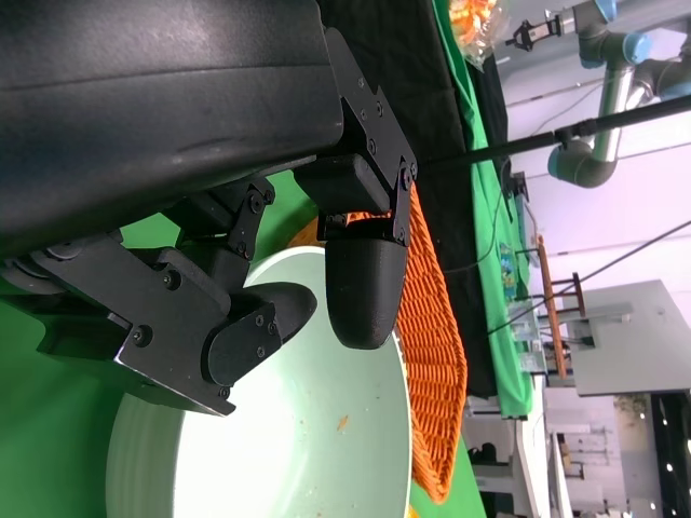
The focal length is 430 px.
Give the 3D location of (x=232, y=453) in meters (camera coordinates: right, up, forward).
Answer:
(-0.075, -0.121, 0.263)

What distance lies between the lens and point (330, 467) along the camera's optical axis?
1.026 ft

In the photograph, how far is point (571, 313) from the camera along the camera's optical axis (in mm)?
1459

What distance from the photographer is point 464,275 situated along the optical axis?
92.3 cm

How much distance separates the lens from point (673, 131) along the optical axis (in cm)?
161.5

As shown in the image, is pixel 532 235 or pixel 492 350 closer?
pixel 492 350

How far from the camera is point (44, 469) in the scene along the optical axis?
18.3 centimetres

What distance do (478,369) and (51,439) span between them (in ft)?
3.122

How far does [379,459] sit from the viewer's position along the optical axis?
0.306 metres

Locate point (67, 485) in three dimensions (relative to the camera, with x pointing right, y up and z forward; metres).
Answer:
(-0.130, -0.102, 0.190)

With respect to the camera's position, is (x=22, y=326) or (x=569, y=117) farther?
(x=569, y=117)

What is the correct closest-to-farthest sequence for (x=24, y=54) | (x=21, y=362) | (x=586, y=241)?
(x=24, y=54) → (x=21, y=362) → (x=586, y=241)

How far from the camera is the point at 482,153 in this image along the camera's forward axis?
777 millimetres

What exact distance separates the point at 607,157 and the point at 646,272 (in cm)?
84.4

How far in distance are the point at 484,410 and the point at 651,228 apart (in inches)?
48.62

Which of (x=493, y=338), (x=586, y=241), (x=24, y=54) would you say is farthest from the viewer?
(x=586, y=241)

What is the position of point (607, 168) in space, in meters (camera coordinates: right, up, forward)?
(0.773, 0.277, 1.276)

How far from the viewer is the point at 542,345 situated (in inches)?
44.11

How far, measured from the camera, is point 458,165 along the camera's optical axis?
0.802 m

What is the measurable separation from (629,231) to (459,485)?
1570mm

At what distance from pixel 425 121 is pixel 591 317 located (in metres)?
1.074

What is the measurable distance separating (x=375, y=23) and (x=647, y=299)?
134.8 centimetres

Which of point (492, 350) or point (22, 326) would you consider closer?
point (22, 326)
